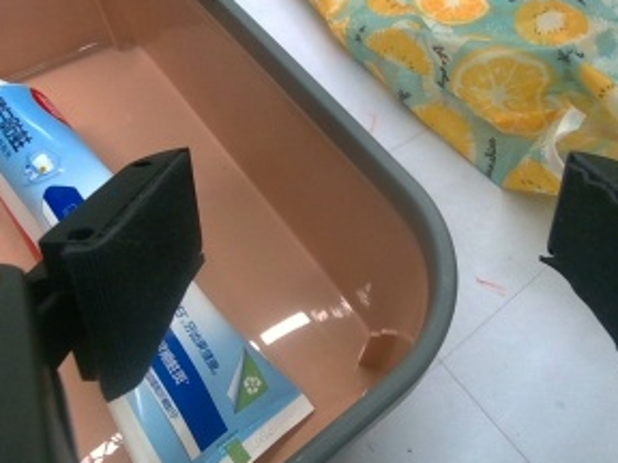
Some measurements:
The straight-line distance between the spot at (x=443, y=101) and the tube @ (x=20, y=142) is 187 millimeters.
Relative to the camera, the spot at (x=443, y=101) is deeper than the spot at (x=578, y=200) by 147 millimeters.
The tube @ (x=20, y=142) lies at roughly 185 millimeters from the camera.
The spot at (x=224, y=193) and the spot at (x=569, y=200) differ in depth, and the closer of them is the spot at (x=569, y=200).
